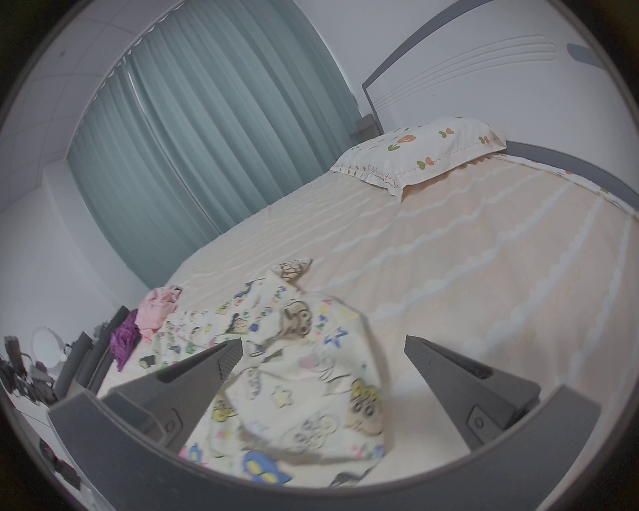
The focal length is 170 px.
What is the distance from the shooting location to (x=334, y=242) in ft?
1.076

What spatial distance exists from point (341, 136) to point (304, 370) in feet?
5.342

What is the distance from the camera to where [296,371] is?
0.507 ft

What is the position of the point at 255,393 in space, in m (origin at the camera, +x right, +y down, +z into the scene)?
(-0.069, 0.150, 0.150)

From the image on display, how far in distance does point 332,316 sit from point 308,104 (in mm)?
1582

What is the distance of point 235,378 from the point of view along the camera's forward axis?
173 millimetres

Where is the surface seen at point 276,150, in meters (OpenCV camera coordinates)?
(-0.348, -0.864, 1.256)

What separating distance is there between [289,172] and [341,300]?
4.616 ft

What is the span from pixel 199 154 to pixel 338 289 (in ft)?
5.521

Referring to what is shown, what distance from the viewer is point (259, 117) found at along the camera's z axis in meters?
1.097

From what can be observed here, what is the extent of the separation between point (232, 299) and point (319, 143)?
1.429 metres

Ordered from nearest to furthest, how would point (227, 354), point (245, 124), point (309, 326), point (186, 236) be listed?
point (227, 354), point (309, 326), point (245, 124), point (186, 236)

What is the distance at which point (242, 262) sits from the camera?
1.603ft

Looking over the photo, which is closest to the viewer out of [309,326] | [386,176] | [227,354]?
[227,354]

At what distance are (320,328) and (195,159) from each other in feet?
5.673

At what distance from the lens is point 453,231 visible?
0.654 feet

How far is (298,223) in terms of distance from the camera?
518 mm

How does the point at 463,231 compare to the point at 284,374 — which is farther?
the point at 463,231

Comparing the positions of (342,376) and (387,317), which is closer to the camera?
(342,376)

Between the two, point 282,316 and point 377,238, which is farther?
point 377,238

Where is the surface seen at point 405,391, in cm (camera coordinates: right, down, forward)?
(6.7, 10.5, 10.3)

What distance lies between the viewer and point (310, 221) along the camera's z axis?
1.578 feet

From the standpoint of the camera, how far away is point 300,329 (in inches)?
7.27
